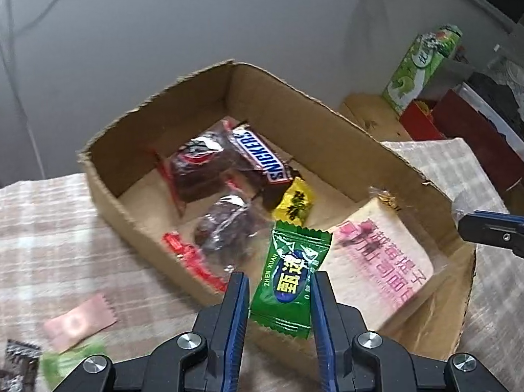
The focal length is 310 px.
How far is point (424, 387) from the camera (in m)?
0.064
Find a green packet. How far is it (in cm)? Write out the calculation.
Position in the image: (280, 304)
Edges: (277, 330), (302, 227)
Apparent size = sqrt((302 - 277)^2 + (330 - 227)^2) = 106 px
Real size ≈ 4.4 cm
Depth = focal length * real size / apparent size = 310 * 4.4 / 106 = 12.9 cm
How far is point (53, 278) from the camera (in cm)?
17.0
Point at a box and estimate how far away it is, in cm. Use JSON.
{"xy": [335, 154], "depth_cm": 27.0}
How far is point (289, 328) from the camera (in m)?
0.115
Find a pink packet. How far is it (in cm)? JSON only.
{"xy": [93, 316], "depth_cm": 16.5}
